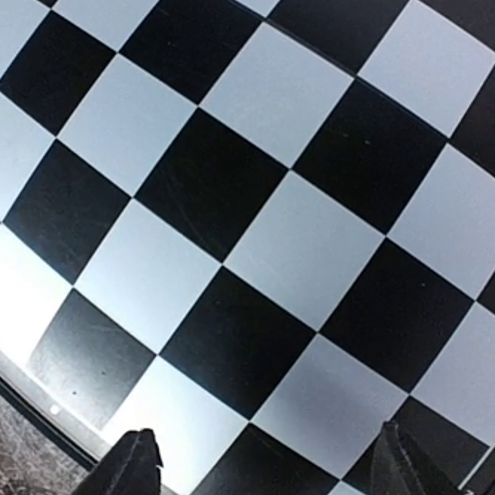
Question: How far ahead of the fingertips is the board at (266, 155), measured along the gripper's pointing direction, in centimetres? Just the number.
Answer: 7

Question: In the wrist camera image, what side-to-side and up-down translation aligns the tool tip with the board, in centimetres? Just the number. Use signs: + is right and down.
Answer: [0, -4]

